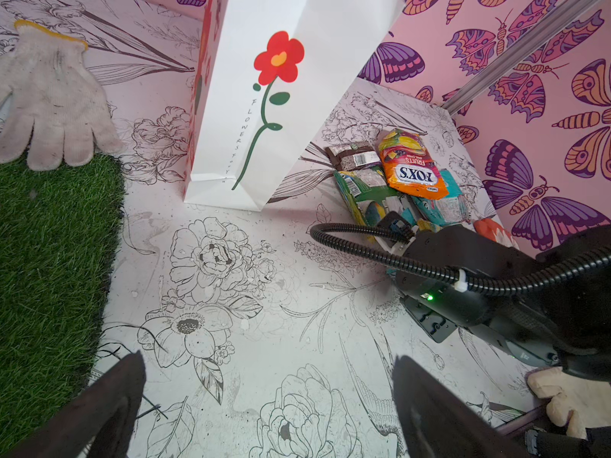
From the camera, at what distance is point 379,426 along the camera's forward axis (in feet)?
1.16

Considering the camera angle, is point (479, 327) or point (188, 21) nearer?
point (479, 327)

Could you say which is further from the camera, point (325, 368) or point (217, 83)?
point (325, 368)

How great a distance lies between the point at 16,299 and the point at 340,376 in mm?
357

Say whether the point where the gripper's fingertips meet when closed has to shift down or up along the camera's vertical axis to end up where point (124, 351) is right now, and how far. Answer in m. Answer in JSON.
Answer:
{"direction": "down", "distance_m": 0.065}

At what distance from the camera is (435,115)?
0.82 metres

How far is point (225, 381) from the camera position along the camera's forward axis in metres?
0.27

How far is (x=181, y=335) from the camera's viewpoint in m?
0.27

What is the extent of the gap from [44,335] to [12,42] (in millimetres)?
356

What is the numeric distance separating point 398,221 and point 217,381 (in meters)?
0.28

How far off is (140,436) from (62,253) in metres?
0.18

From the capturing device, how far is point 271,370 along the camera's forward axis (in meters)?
0.30

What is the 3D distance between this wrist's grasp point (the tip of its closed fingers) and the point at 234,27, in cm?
18.5

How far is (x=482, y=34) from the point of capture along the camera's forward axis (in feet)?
2.35

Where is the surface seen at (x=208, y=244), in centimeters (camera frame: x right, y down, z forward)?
(-12.7, 1.8, 31.7)

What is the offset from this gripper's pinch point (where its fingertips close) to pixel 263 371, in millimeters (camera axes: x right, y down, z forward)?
(-35, 107, 205)

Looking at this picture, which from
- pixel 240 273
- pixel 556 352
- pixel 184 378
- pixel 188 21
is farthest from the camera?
pixel 188 21

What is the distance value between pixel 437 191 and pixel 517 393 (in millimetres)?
357

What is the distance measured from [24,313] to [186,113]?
0.997 ft

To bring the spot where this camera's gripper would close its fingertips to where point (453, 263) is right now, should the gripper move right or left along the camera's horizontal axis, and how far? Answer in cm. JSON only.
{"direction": "right", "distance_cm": 12.7}

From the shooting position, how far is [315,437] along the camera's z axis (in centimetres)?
30.5

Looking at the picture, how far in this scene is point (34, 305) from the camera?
20.1 cm

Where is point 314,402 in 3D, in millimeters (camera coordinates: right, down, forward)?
(8, 195, 318)

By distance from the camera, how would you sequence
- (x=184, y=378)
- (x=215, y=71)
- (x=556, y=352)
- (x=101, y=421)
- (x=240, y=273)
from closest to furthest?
(x=101, y=421)
(x=215, y=71)
(x=556, y=352)
(x=184, y=378)
(x=240, y=273)

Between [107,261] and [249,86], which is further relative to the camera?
[107,261]

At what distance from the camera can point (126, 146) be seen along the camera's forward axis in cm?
30.5

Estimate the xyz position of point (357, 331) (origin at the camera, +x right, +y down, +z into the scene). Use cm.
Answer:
(7.0, 13.8, 38.8)
